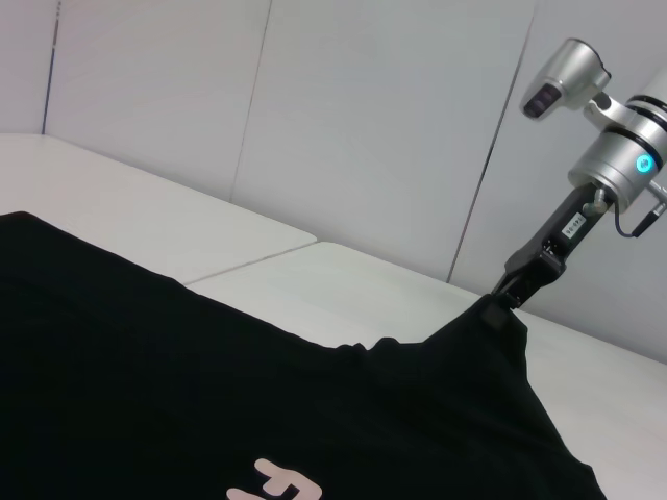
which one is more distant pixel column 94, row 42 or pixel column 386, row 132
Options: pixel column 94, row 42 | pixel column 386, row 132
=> pixel column 94, row 42
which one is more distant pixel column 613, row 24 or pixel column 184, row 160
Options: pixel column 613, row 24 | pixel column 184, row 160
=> pixel column 184, row 160
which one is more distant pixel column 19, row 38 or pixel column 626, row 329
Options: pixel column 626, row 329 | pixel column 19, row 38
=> pixel column 19, row 38
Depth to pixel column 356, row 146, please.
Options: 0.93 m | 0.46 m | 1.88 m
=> 0.93 m
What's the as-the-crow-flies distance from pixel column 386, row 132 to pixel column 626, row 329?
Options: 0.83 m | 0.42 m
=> 0.42 m
